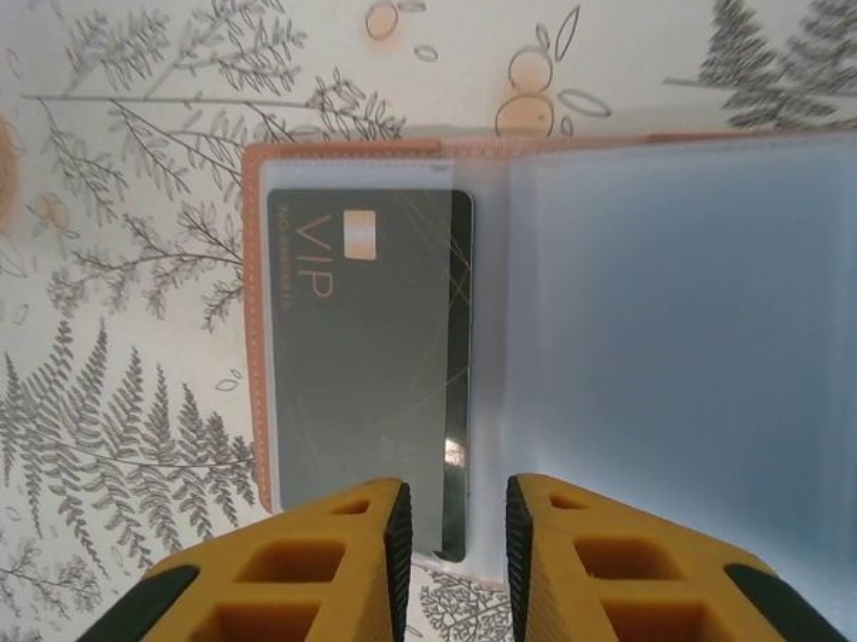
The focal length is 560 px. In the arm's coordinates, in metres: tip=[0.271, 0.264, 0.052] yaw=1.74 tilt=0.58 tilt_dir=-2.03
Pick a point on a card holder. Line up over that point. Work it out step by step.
Card holder: at (252, 317)
Where the gripper would land: (522, 444)
Offset right in the picture ≈ -0.083 m
Offset up in the picture ≈ 0.021 m
Picture right, in the arm's axes = (cos(yaw), sin(yaw)) = (cos(1.74), sin(1.74)) = (-0.168, 0.986)
Picture up, in the arm's axes = (-sin(yaw), cos(yaw)) = (-0.986, -0.168)
Move = offset right * picture right + offset up * picture up = -0.083 * (-0.168, 0.986) + 0.021 * (-0.986, -0.168) = (-0.007, -0.085) m
Target = tip + move = (0.271, 0.264) + (-0.007, -0.085) = (0.264, 0.179) m
Length of the move = sqrt((-0.007)^2 + (-0.085)^2) = 0.085 m
Lined up before moving (within 0.02 m)? 0.085 >= 0.02, so no
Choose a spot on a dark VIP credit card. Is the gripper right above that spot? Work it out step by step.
Dark VIP credit card: at (364, 372)
Where the gripper would land: (522, 444)
Offset right in the picture ≈ -0.040 m
Offset up in the picture ≈ 0.011 m
Picture right, in the arm's axes = (cos(yaw), sin(yaw)) = (cos(1.74), sin(1.74)) = (-0.168, 0.986)
Picture up, in the arm's axes = (-sin(yaw), cos(yaw)) = (-0.986, -0.168)
Move = offset right * picture right + offset up * picture up = -0.040 * (-0.168, 0.986) + 0.011 * (-0.986, -0.168) = (-0.004, -0.041) m
Target = tip + move = (0.271, 0.264) + (-0.004, -0.041) = (0.267, 0.223) m
Length of the move = sqrt((-0.004)^2 + (-0.041)^2) = 0.041 m
Lined up (within 0.02 m)? 0.041 >= 0.02, so no
